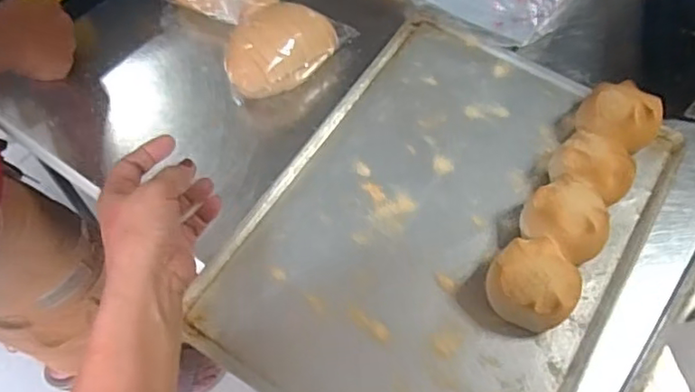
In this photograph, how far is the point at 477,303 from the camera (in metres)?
0.55

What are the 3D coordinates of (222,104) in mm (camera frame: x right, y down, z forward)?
(-137, -101, 663)

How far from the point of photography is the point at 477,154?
623 mm

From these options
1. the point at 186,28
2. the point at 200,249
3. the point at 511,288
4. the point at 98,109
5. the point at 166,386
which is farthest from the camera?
the point at 186,28

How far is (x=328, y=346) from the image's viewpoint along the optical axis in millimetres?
535

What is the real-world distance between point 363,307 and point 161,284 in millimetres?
219

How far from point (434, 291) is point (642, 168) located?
0.830ft

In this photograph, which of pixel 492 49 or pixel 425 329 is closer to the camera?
pixel 425 329

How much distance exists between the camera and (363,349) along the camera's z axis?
0.54 meters

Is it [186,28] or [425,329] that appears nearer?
[425,329]

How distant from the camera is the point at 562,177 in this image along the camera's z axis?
57.3 centimetres

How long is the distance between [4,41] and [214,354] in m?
0.32

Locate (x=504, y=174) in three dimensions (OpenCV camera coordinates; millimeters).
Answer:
(158, -21, 611)

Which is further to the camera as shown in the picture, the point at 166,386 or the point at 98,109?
the point at 98,109

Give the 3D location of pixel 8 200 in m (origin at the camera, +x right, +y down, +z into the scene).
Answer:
(-0.349, 0.004, 0.622)

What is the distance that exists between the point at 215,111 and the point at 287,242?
0.18 meters

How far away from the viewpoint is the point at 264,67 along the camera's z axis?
2.028ft

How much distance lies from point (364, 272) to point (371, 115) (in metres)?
0.17

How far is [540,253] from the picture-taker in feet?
1.70

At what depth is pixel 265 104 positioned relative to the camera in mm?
665

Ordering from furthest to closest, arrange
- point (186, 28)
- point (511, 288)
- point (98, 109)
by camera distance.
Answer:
point (186, 28) → point (98, 109) → point (511, 288)

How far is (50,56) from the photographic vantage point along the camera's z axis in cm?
57.8

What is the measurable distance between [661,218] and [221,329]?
430mm
